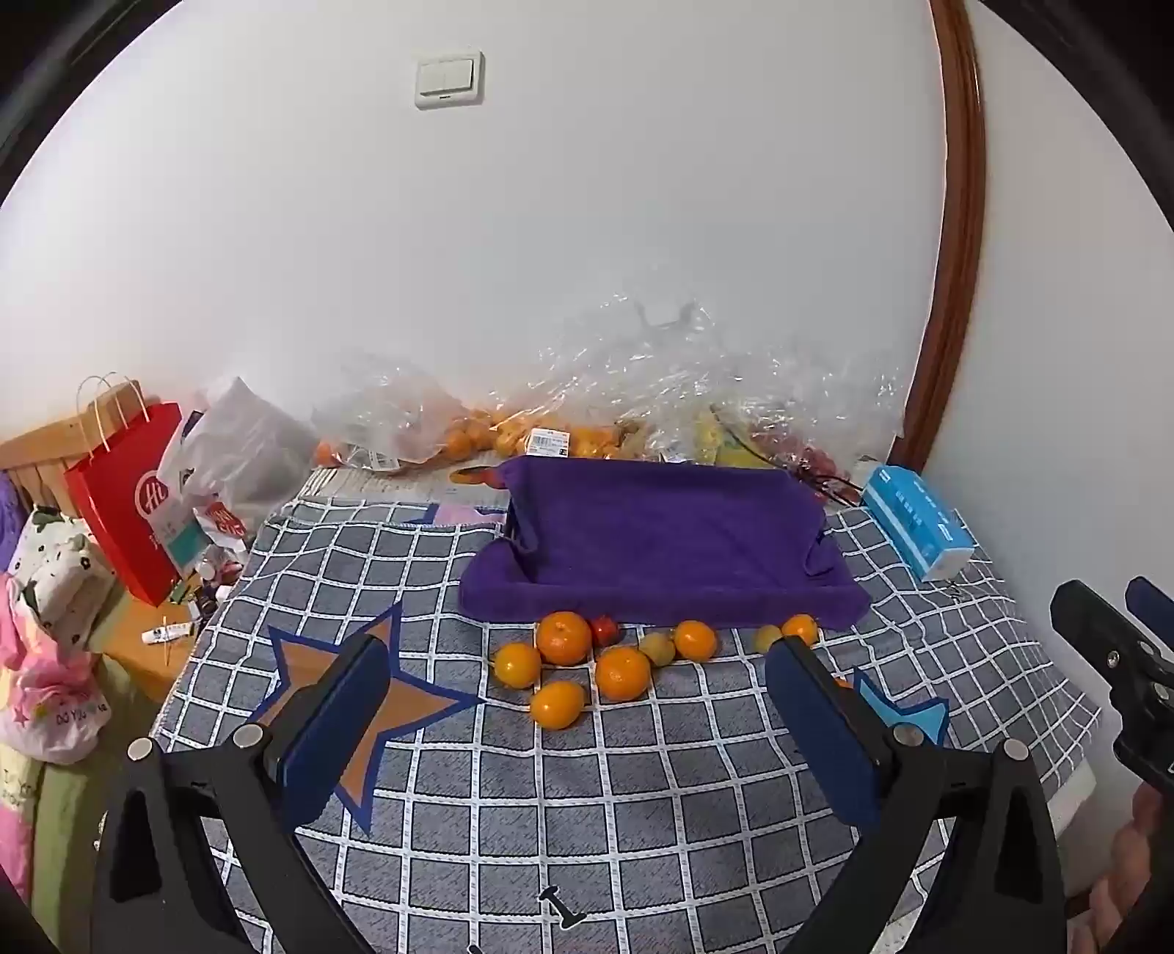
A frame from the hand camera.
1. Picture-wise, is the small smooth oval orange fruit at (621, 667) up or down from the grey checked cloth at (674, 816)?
up
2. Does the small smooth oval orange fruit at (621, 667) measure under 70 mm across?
Yes.
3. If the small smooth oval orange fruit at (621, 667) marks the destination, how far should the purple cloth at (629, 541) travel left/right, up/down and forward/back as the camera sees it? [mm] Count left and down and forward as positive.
+21, +78, -148
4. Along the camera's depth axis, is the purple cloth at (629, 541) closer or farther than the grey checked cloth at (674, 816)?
farther
